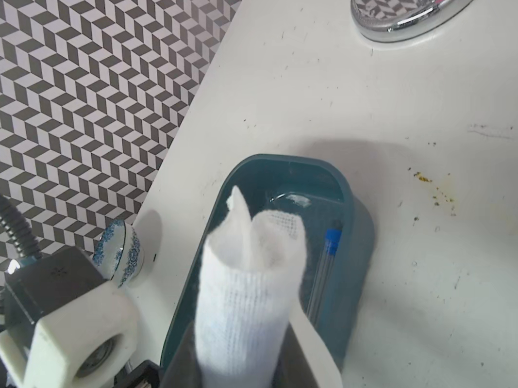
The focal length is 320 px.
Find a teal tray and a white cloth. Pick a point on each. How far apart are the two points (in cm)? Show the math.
Teal tray: at (300, 185), depth: about 34.3 cm
White cloth: at (258, 284), depth: about 6.4 cm
Gap across the image: about 8.0 cm
Depth gap = 34.3 - 6.4 = 27.9 cm
Straight-line distance = sqrt(gap across the image^2 + depth gap^2) = sqrt(8.0^2 + 27.9^2) = 29.0 cm
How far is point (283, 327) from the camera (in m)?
0.069
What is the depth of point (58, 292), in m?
0.119
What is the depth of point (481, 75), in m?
0.269
